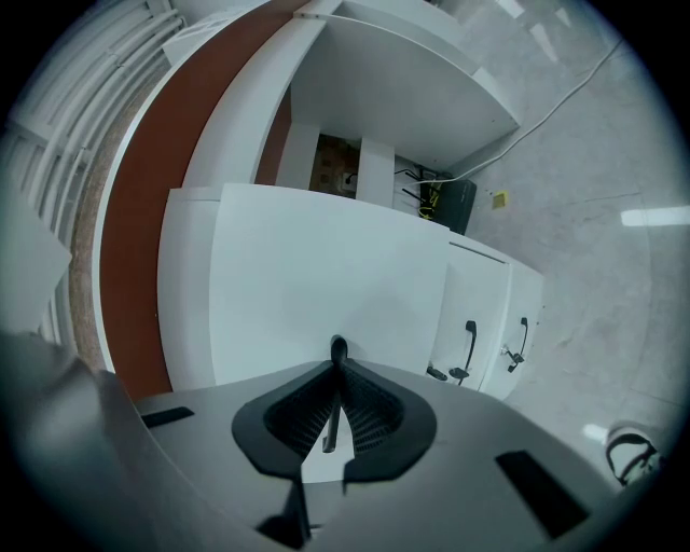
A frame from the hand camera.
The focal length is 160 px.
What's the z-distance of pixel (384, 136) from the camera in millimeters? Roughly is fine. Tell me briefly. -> The camera's distance to pixel (384, 136) comes out to 514mm.
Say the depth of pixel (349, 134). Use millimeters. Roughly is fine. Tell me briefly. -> The distance between the lens and pixel (349, 134) is 530mm.
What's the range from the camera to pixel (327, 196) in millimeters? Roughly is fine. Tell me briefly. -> From the lens, pixel (327, 196) is about 92mm away.
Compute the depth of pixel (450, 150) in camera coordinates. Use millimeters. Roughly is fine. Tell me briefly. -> Pixel (450, 150) appears at a camera distance of 495mm.
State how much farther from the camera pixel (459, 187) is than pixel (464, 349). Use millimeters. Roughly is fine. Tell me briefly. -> Depth-wise, pixel (459, 187) exceeds pixel (464, 349) by 331mm.
